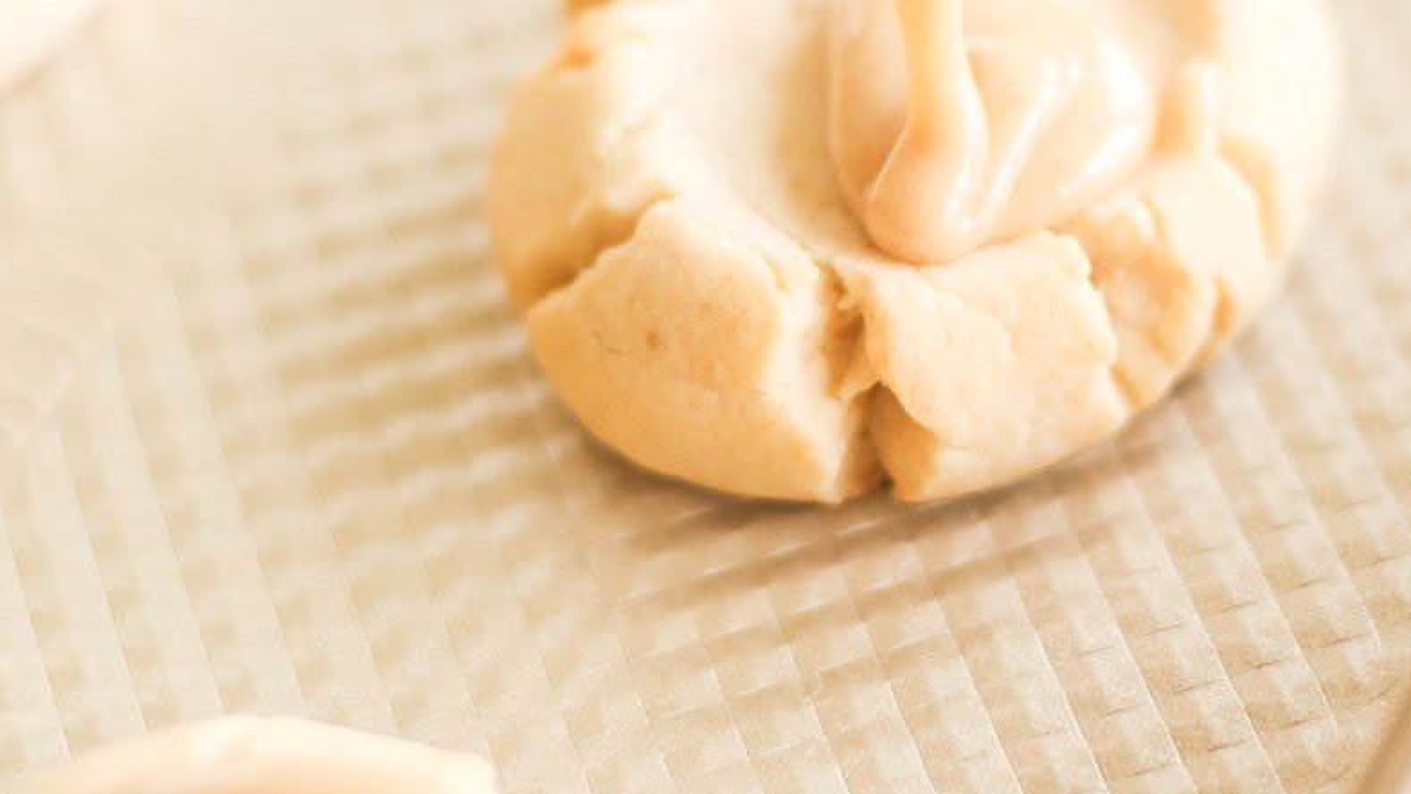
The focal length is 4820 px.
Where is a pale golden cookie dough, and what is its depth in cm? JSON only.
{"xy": [771, 247], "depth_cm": 34.2}
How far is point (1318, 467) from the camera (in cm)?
34.9
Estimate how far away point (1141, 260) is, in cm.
34.2
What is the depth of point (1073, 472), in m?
0.349
